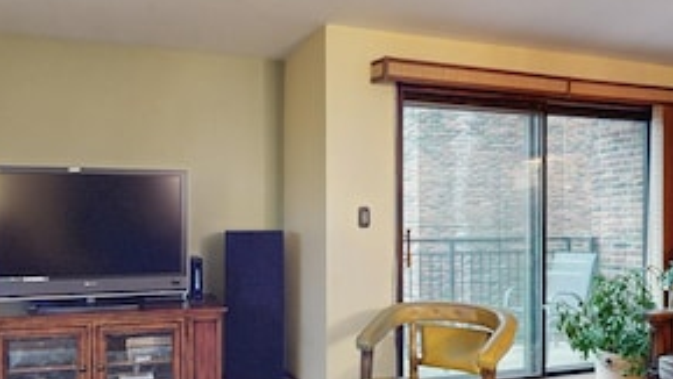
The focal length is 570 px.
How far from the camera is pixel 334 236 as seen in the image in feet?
12.1

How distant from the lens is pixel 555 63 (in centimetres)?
449

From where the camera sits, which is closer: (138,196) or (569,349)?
(138,196)

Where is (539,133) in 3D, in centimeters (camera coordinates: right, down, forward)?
(149, -41, 455)

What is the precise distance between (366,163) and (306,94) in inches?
26.4

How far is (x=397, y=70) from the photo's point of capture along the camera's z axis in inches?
147

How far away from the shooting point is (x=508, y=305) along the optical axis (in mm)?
4558

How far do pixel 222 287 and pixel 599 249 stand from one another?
3041 millimetres

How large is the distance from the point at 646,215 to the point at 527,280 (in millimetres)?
1213

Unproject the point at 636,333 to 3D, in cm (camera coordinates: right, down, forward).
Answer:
(203, 101, 412)

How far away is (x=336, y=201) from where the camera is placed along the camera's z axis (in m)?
3.71

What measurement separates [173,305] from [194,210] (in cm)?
87

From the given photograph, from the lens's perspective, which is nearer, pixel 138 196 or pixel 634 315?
pixel 138 196

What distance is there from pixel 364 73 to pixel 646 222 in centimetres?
278

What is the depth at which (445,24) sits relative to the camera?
12.5 feet

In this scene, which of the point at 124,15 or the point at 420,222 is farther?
the point at 420,222

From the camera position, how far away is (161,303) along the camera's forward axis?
3.54 meters

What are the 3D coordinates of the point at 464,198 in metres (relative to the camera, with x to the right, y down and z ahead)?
(0.93, 0.08, 4.41)

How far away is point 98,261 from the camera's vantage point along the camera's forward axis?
3.38 metres

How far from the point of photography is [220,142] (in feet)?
13.9

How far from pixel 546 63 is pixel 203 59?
8.31ft
